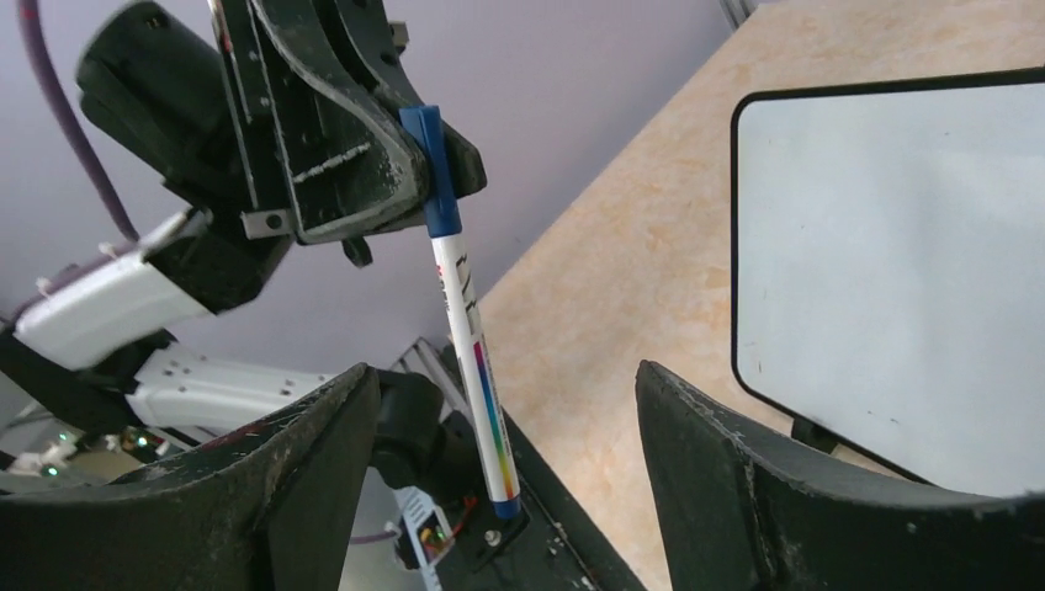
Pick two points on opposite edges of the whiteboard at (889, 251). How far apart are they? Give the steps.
Real size ≈ 20.4 cm
Endpoints: (889, 86), (889, 461)
Apparent size = 461 − 86 = 375 px
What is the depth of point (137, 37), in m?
0.249
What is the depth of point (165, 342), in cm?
46.8
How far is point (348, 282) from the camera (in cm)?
75.1
